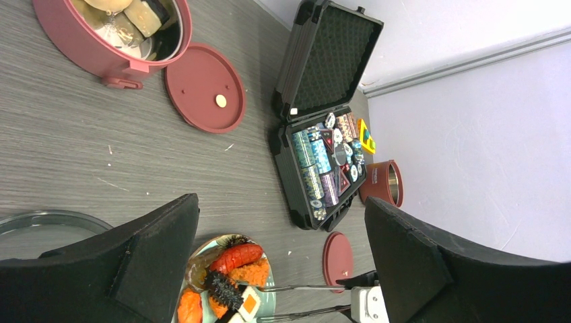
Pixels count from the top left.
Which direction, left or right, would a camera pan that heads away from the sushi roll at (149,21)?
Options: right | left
right
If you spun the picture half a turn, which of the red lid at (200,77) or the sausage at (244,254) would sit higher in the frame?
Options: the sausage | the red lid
the sausage
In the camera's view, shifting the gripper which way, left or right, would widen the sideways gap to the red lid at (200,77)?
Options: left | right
right
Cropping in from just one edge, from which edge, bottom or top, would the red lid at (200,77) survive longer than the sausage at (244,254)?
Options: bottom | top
bottom
